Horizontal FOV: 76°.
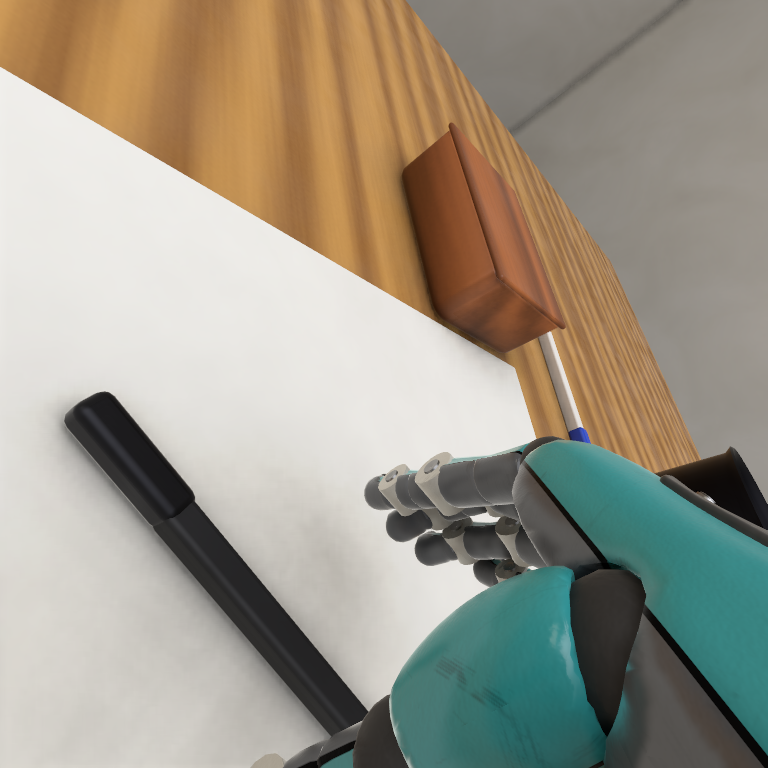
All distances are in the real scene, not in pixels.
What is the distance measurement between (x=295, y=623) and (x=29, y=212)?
0.13 meters

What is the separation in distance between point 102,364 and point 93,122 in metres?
0.09

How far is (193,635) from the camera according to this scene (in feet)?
0.38

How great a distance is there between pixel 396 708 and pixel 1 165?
15.5cm

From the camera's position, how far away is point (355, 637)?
15.2 centimetres

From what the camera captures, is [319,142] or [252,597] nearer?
[252,597]

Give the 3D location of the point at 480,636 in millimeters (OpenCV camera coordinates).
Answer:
(11, 28, 54)

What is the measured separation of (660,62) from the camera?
1.94 m

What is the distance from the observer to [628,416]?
60.4 cm

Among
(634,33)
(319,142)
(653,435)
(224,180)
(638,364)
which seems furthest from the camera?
(634,33)

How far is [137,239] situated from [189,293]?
2.1cm

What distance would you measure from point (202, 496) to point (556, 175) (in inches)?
92.10

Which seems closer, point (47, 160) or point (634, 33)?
point (47, 160)

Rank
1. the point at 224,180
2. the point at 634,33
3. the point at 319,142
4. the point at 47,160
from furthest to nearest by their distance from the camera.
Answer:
the point at 634,33 > the point at 319,142 > the point at 224,180 > the point at 47,160

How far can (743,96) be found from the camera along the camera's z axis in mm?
1703

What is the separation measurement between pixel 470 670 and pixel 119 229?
151 mm

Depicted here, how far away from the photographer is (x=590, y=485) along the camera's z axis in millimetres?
68

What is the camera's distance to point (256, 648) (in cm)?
12.4

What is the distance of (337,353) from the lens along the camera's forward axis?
0.20 m

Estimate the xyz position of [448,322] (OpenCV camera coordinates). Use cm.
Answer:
(4.0, -3.8, 30.4)

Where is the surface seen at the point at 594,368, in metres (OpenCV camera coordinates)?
(0.243, -0.018, 0.570)

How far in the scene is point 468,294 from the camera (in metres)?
0.28

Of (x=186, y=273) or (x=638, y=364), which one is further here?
(x=638, y=364)
